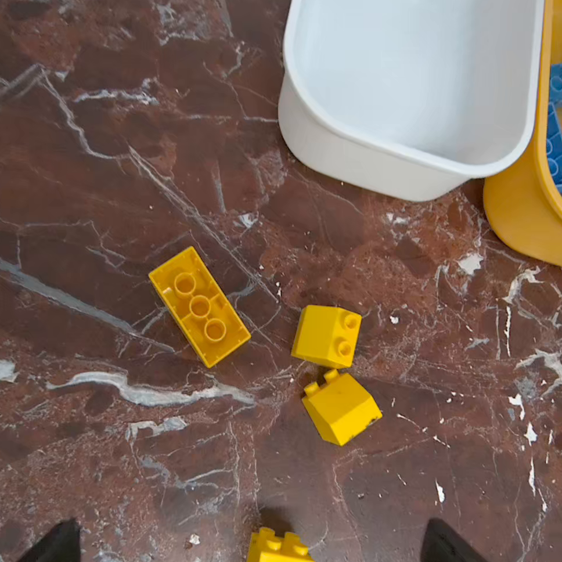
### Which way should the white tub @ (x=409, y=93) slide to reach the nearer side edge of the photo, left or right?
right

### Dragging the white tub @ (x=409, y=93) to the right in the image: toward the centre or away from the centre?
away from the centre

